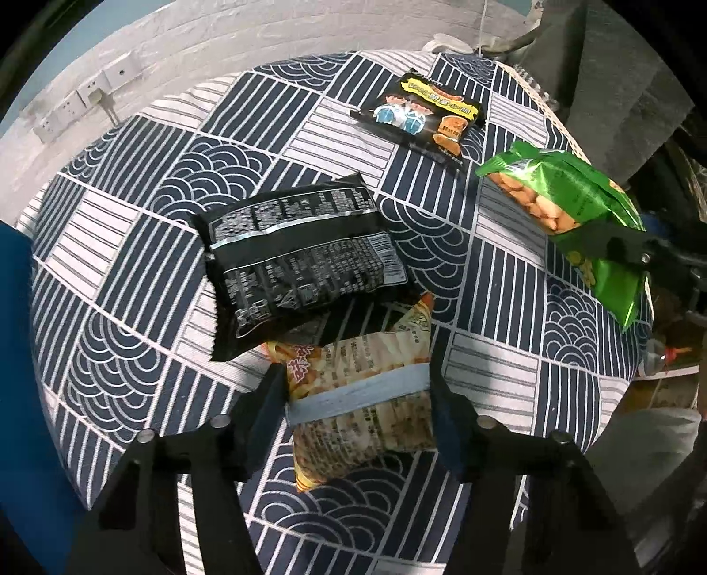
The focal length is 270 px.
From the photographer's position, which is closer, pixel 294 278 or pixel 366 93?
pixel 294 278

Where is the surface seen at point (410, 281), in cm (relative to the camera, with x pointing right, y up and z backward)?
(3.2, 0.9, -14.4)

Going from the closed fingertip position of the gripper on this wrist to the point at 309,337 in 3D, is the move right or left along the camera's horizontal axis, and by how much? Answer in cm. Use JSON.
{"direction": "left", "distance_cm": 2.2}

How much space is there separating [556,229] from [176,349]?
0.223m

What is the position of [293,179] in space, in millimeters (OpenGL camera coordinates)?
(-39, 79, -165)

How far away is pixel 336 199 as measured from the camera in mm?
142

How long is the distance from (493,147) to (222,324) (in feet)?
0.857

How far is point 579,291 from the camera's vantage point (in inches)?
6.95

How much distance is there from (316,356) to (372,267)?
0.052m

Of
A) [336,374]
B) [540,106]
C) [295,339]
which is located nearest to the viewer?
[336,374]

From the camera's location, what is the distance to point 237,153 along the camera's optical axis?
15.9cm

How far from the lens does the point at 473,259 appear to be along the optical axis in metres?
0.172

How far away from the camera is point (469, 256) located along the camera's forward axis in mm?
172

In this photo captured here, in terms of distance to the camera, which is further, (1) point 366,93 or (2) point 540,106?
(2) point 540,106

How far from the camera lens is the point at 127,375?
114 mm

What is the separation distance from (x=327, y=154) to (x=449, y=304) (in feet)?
0.434

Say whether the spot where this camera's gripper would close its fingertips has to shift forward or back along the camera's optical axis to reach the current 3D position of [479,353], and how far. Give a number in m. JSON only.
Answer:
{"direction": "forward", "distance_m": 0.023}

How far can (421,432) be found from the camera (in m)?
0.092

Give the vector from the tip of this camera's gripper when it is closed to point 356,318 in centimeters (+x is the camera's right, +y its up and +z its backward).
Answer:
(0.3, 2.3, -2.1)

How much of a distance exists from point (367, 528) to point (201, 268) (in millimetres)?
177

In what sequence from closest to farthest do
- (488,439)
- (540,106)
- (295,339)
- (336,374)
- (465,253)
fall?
(488,439) → (336,374) → (295,339) → (465,253) → (540,106)

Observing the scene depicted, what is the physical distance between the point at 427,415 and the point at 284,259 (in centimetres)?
8.9

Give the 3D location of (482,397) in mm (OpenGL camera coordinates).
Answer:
(79, -60, -143)

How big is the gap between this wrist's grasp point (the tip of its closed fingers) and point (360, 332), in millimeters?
25

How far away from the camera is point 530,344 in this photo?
15.8 centimetres

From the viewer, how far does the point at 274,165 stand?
0.164m

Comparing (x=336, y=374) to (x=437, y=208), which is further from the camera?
(x=437, y=208)
